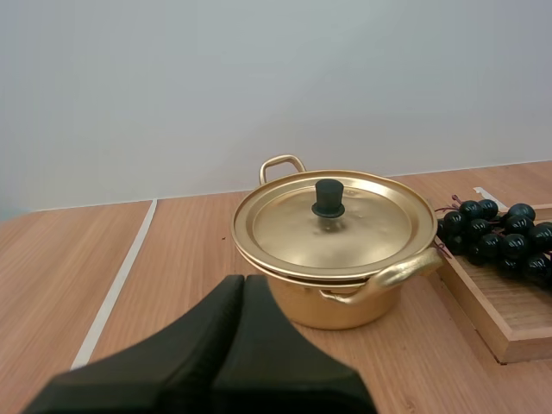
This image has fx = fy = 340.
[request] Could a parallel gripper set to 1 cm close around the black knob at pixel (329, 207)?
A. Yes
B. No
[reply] B. No
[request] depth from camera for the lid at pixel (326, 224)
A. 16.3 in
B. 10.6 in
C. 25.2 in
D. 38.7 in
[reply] B. 10.6 in
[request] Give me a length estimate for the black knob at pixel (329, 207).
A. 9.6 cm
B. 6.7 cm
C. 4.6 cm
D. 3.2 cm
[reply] D. 3.2 cm
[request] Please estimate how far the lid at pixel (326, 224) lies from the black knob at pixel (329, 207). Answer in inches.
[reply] 0.6 in.
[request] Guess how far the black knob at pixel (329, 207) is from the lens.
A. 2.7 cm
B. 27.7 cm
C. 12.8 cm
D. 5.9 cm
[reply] B. 27.7 cm
